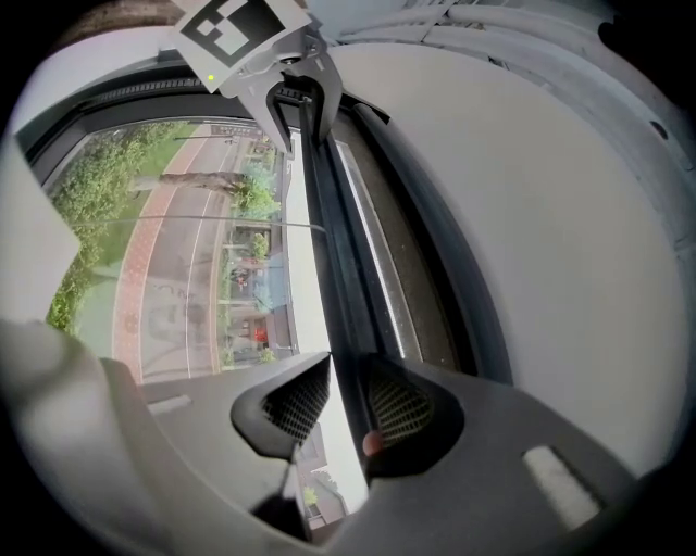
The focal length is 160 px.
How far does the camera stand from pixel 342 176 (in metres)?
0.137

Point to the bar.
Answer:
[325,239]

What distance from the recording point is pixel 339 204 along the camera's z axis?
0.131 metres

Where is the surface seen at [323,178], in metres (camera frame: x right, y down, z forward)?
(-0.025, -0.086, 0.138)

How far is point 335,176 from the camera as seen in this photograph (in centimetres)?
13.8

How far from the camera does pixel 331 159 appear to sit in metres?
0.144

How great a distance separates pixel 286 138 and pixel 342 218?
0.135 meters

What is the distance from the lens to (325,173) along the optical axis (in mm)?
140

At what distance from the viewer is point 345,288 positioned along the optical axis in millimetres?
112

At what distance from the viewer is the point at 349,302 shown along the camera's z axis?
0.361 ft

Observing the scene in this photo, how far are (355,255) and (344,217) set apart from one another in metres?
0.034

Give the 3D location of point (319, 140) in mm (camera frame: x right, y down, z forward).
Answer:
(-34, -144, 149)

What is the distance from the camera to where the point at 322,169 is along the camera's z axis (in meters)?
0.141
